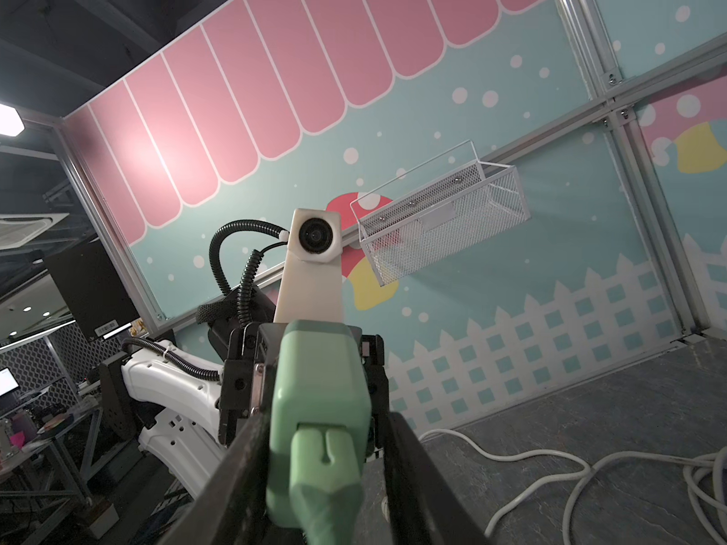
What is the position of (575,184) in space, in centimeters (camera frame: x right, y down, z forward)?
(39.9, -15.9, 63.0)

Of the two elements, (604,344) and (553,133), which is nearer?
(553,133)

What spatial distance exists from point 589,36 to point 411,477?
0.751 meters

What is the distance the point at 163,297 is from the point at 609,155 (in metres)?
0.978

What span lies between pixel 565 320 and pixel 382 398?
2.055 feet

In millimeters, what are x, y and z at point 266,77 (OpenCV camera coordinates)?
(-206, -382, 604)

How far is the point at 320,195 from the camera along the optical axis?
643 mm

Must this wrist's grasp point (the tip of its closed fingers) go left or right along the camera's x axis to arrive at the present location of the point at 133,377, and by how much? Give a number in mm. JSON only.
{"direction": "left", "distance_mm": 266}

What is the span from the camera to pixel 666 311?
0.672 m

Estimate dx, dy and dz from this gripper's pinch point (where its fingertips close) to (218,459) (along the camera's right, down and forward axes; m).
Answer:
(-0.182, 0.186, 0.300)

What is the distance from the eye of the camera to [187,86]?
0.607 meters

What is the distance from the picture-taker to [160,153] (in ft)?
2.073

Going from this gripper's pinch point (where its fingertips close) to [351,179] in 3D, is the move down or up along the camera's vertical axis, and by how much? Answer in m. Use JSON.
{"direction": "up", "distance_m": 0.232}

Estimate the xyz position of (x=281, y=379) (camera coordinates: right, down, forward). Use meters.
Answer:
(-0.023, 0.027, 0.082)

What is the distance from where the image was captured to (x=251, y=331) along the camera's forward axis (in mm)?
179

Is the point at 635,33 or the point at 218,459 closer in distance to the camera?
the point at 218,459

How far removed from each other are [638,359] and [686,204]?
270 mm

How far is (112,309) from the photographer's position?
0.737 meters

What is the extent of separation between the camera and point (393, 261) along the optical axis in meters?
0.508

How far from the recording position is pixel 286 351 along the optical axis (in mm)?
93

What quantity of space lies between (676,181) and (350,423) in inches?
29.16

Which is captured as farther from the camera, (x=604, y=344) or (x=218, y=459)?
(x=604, y=344)

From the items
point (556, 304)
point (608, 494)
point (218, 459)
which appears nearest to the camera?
point (218, 459)

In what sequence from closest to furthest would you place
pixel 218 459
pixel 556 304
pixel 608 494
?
pixel 218 459
pixel 608 494
pixel 556 304

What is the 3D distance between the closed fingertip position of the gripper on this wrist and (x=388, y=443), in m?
0.019

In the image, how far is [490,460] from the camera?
545 mm

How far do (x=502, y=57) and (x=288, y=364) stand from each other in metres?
0.704
